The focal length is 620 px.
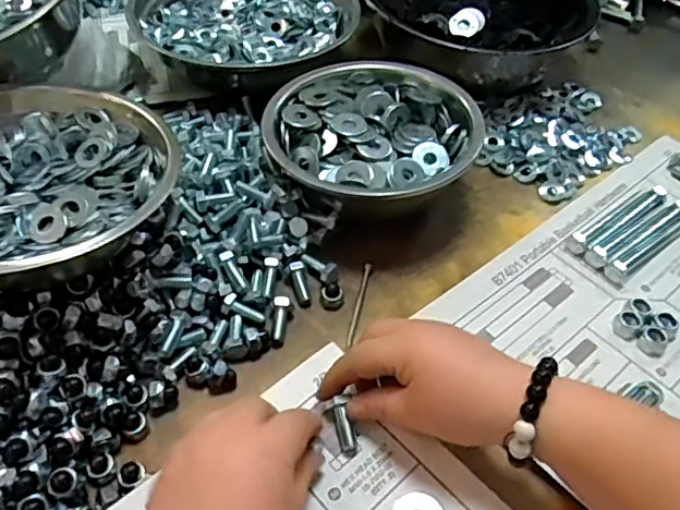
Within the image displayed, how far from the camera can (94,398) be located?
0.378 m

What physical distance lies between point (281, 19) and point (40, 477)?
19.22 inches

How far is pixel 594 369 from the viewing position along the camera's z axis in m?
0.430

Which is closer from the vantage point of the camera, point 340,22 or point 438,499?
point 438,499

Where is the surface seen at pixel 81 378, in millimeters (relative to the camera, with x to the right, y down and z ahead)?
(-154, 73, 369)

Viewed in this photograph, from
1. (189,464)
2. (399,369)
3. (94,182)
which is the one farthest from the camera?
(94,182)

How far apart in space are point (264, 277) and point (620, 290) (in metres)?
0.277

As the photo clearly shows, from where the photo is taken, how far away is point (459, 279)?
478 millimetres

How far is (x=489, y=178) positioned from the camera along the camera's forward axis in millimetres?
565

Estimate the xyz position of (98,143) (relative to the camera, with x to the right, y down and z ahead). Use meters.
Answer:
(-0.162, -0.075, 0.419)

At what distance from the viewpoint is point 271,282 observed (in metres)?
0.463

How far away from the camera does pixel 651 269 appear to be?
1.628ft

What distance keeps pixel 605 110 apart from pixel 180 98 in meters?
0.440

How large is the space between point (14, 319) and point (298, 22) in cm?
42.0

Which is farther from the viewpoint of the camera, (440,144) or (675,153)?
(675,153)

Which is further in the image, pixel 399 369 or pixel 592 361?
pixel 592 361

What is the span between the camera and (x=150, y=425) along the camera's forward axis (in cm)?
39.2

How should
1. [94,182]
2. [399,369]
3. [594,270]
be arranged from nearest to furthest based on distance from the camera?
1. [399,369]
2. [94,182]
3. [594,270]

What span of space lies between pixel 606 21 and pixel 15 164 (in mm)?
682

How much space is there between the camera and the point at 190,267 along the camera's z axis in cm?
43.6

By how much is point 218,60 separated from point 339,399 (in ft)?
1.191

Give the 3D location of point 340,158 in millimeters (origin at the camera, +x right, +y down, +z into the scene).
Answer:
(0, -78, 501)

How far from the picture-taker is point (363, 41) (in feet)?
2.219
